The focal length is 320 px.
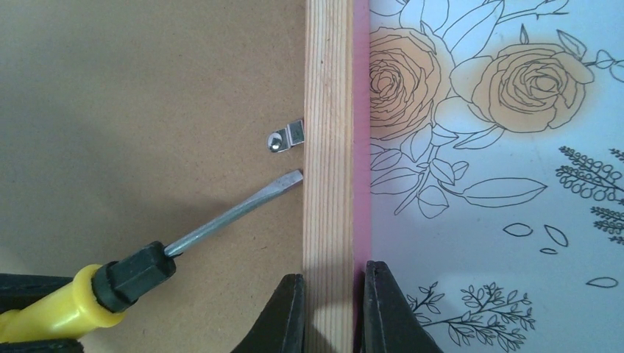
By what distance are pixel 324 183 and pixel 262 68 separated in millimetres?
52

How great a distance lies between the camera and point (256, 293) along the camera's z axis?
0.356 feet

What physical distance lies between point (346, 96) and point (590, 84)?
6.4cm

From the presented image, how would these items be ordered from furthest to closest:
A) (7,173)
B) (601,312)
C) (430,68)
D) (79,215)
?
(7,173)
(79,215)
(430,68)
(601,312)

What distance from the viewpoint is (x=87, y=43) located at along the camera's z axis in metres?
0.160

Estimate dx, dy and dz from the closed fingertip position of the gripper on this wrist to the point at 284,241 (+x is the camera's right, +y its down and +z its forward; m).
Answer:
(-0.012, -0.013, 0.010)

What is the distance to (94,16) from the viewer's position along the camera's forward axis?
16.1 cm

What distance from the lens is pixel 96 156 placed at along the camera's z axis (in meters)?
0.147

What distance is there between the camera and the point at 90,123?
15.2 centimetres

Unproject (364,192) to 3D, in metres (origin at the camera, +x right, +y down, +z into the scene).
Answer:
(0.016, 0.004, 0.097)

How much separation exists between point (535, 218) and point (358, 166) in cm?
5.0

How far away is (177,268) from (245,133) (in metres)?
0.058

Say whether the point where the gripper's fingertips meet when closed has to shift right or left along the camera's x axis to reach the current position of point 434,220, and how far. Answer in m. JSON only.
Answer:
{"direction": "right", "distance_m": 0.035}

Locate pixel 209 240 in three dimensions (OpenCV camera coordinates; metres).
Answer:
(-0.039, 0.022, 0.117)

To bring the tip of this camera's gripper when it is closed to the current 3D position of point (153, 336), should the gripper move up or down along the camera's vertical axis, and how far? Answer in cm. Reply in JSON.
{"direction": "down", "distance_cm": 2.8}

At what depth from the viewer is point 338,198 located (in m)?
0.087

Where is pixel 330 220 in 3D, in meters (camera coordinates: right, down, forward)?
(0.005, 0.011, 0.087)

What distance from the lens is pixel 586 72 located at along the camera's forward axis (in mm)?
83

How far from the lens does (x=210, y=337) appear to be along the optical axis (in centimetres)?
11.4

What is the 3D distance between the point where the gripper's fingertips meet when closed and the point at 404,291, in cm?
2.6

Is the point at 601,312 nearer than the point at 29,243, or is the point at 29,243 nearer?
the point at 601,312

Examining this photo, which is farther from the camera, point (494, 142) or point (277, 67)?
point (277, 67)

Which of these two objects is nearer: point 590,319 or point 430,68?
point 590,319

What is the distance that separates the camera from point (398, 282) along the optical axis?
0.321 ft

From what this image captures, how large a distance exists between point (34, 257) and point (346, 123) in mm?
170

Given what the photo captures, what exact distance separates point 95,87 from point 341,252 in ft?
0.489

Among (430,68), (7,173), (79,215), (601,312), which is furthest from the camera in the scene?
(7,173)
